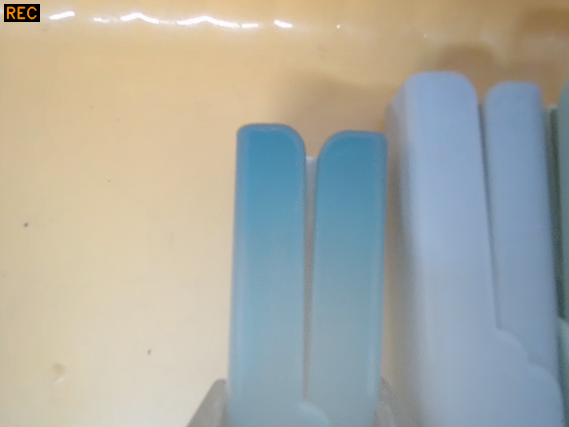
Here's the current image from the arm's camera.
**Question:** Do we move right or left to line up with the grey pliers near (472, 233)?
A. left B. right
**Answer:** B

